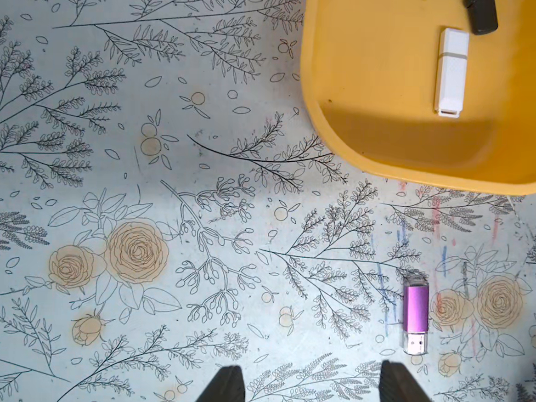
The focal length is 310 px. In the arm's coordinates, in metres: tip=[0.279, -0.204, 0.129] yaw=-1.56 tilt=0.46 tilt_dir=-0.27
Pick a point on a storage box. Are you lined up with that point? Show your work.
Storage box: at (376, 42)
Where the gripper would land: (282, 275)
Error right in the image ≈ 0.064 m
Error up in the image ≈ 0.147 m
Image right, in the arm's axes = (cos(yaw), sin(yaw)) = (cos(-1.56), sin(-1.56)) = (0.011, -1.000)
Image up, in the arm's axes = (-sin(yaw), cos(yaw)) = (1.000, 0.011)
Move = error right × image right + error up × image up = 0.064 × (0.011, -1.000) + 0.147 × (1.000, 0.011) = (0.148, -0.062) m
Target = tip + move = (0.279, -0.204) + (0.148, -0.062) = (0.427, -0.266) m
Distance to move = √(0.148² + (-0.062)²) = 0.160 m
Lined up (within 0.02 m)? 0.160 ≥ 0.02, so no
